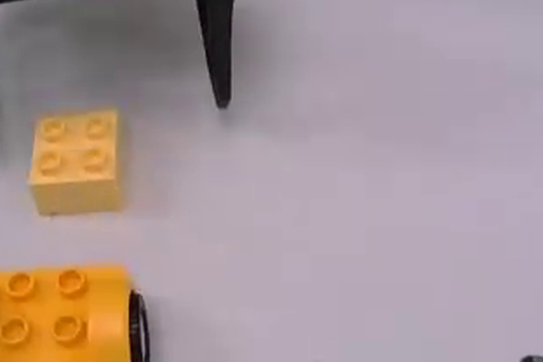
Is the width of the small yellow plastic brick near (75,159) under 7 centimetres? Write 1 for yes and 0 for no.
1

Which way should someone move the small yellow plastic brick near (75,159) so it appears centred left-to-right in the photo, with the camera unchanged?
Right

